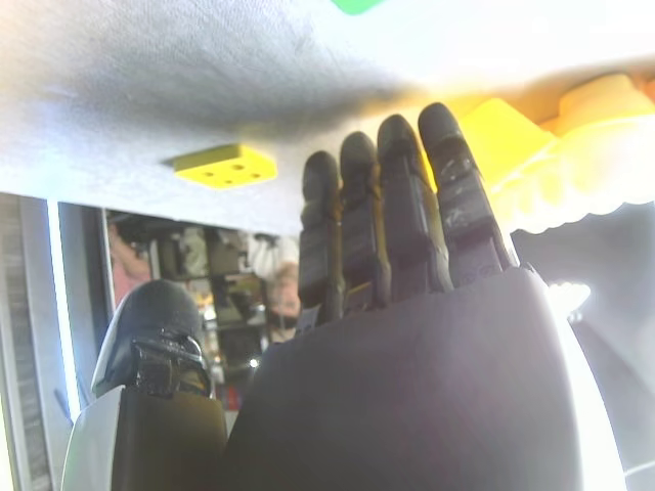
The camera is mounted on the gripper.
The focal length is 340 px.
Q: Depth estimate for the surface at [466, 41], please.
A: 11.5 centimetres
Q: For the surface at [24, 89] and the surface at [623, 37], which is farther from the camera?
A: The surface at [623, 37]
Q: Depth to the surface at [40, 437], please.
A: 31.3 centimetres
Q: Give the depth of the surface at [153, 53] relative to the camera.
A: 9.5 centimetres
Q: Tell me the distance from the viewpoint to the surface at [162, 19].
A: 8.4 centimetres
